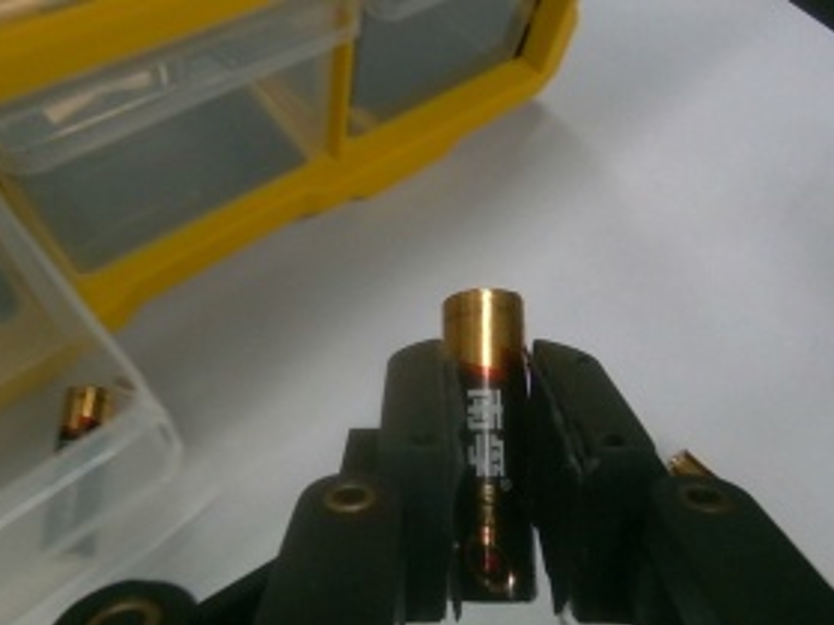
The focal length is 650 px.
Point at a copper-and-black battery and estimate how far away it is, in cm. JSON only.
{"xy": [481, 311], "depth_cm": 9.2}
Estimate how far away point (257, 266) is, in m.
0.267
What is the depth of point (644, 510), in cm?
7.2
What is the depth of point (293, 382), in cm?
24.7
